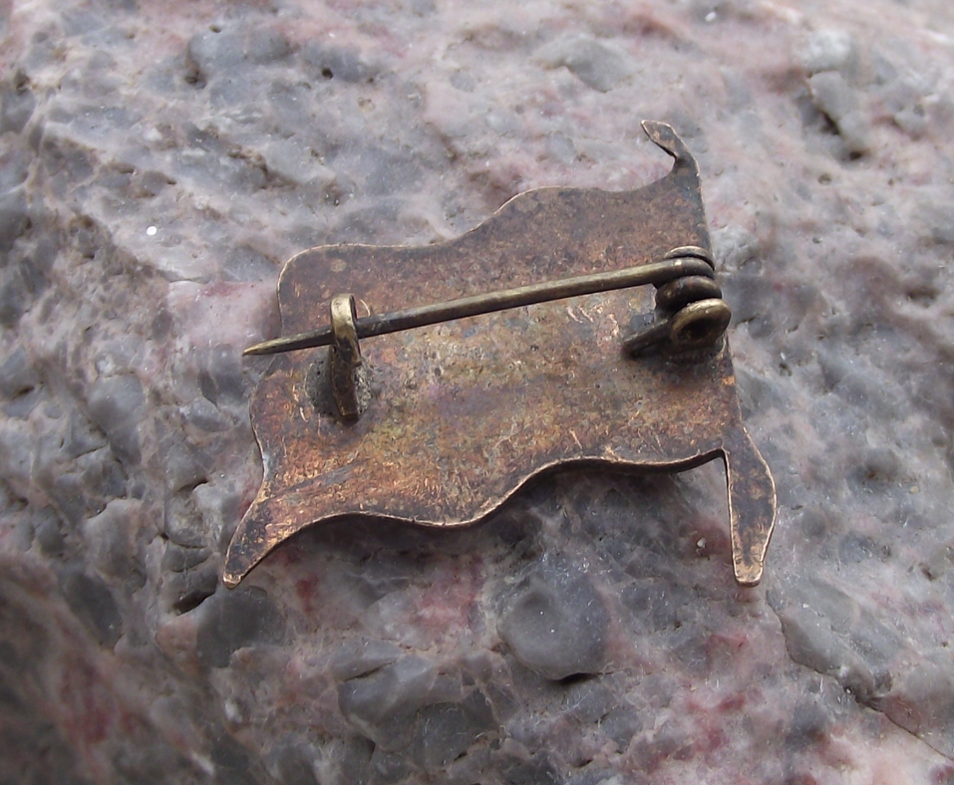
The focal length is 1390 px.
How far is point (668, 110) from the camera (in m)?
0.09
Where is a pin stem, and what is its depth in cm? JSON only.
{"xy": [494, 302], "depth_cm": 7.1}
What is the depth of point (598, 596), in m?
0.07
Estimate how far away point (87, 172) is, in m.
0.08
